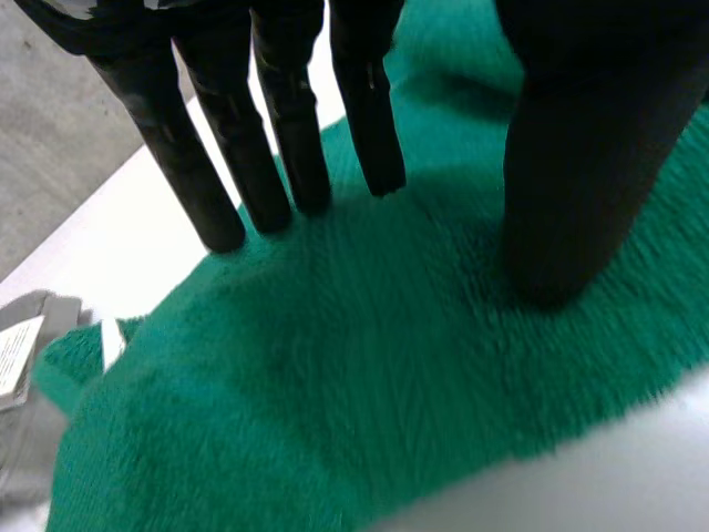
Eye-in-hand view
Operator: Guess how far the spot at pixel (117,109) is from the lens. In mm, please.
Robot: 554mm
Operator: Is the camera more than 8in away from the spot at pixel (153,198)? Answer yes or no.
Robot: yes
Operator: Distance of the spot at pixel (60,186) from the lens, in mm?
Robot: 518mm
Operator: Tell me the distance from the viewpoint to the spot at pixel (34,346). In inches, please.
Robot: 8.4in
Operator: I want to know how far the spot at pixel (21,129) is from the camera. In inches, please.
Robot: 19.1in
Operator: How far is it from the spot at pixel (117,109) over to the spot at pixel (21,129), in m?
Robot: 0.110m
